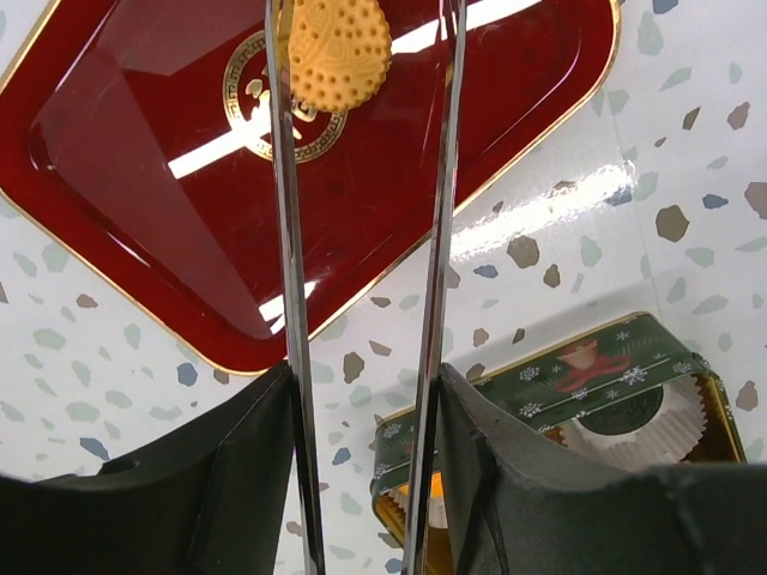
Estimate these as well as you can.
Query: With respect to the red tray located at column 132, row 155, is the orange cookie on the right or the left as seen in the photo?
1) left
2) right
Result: 2) right
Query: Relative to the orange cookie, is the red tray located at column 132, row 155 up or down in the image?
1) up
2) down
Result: 2) down
